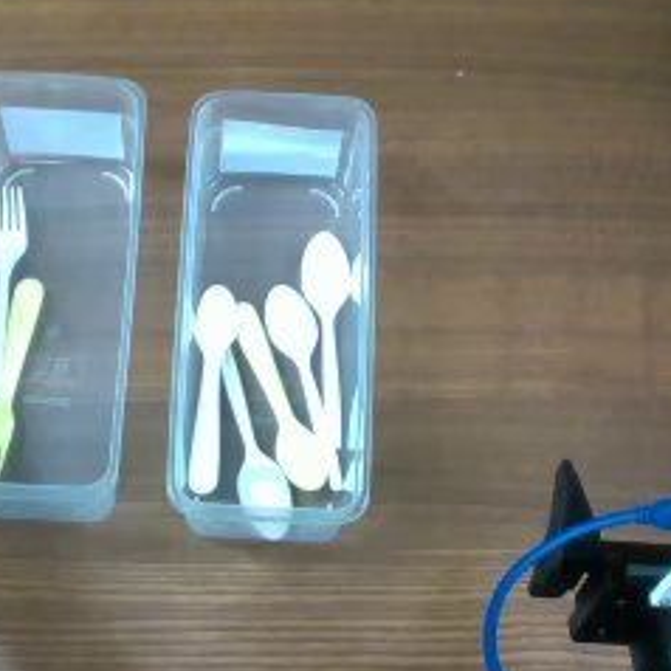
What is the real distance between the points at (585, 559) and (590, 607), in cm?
2.6
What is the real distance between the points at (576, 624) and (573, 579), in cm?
2.6
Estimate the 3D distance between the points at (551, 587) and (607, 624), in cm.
3.6
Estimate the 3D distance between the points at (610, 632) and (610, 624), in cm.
1.0
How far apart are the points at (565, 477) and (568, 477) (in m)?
0.003
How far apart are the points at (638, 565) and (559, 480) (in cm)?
8.7
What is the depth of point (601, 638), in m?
0.727
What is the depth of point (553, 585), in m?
0.719
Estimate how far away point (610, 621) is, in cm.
71.1
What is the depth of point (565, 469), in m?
0.747
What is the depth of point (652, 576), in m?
0.682
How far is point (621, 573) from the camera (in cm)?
68.2
